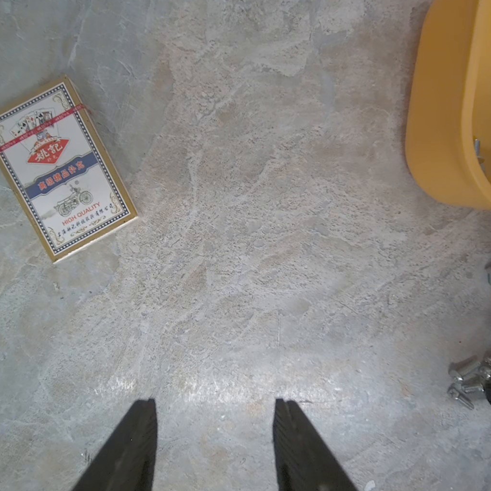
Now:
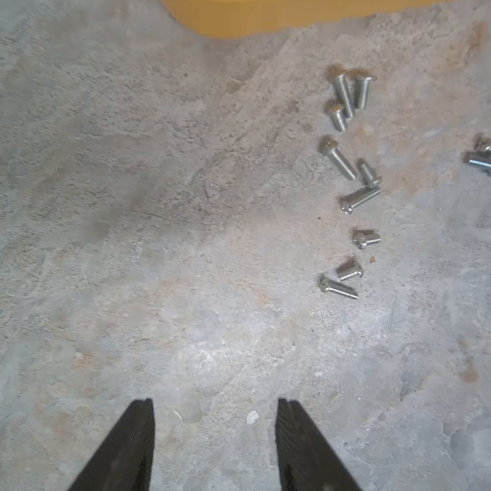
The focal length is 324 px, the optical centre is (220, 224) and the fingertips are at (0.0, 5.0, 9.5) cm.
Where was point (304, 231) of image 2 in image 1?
[447, 348]
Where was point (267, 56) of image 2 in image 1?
[457, 217]
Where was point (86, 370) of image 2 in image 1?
[254, 416]
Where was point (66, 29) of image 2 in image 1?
[327, 153]
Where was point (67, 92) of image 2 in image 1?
[313, 197]
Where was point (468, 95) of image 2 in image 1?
out of view
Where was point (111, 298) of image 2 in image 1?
[293, 361]
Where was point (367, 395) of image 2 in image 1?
[457, 487]
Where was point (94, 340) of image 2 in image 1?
[268, 392]
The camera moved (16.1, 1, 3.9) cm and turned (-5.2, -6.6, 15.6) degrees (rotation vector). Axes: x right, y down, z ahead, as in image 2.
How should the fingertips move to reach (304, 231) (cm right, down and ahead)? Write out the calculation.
Match in image 1: (447, 348)
Lens distortion: small
Corrected for the turn = (447, 348) rotated by (5.2, 6.6, -15.6) degrees = (525, 251)
Shift in x = 525 - 304 = 221 px
Pixels from centre = 525 - 220 = 305 px
Depth = (focal length × move right - pixels from centre × move ahead) / shift = (324 × 16.1 - 305 × 3.9) / 221 = (5216.4 - 1189.5) / 221 = 4026.9 / 221 = 18.2 cm
Right of the camera = (x - centre x) × depth / focal length = (304 - 220) × 18.2 / 324 = 4.7 cm
Down from the camera = (y - centre y) × depth / focal length = (231 - 224) × 18.2 / 324 = 0.4 cm
From the fingertips = (right, down, depth) - fingertips = (4.7, 0.4, 18.2) - (0.0, 5.0, 9.5) = (4.7, -4.6, 8.7) cm
Between the fingers? no
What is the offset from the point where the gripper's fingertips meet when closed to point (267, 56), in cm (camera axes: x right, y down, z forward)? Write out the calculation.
Match in image 1: (457, 217)
Lens distortion: small
Corrected for the turn = (457, 217) rotated by (5.2, 6.6, -15.6) degrees = (508, 109)
Shift in x = 508 - 267 = 241 px
Pixels from centre = 508 - 220 = 288 px
Depth = (focal length × move right - pixels from centre × move ahead) / shift = (324 × 16.1 - 288 × 3.9) / 241 = (5216.4 - 1123.2) / 241 = 4093.2 / 241 = 17.0 cm
Right of the camera ≈ 2.5 cm
Down from the camera ≈ -8.3 cm
From the fingertips = (right, down, depth) - fingertips = (2.5, -8.3, 17.0) - (0.0, 5.0, 9.5) = (2.5, -13.3, 7.5) cm
Between the fingers? no
